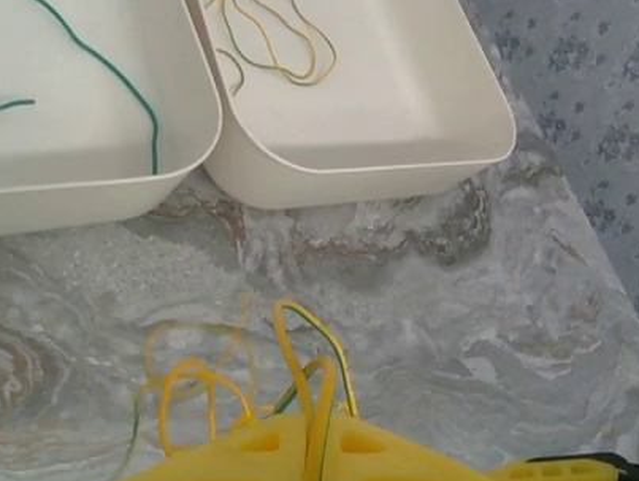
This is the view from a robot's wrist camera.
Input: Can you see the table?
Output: yep
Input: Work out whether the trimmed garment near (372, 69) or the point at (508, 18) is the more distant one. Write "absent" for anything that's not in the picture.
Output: absent
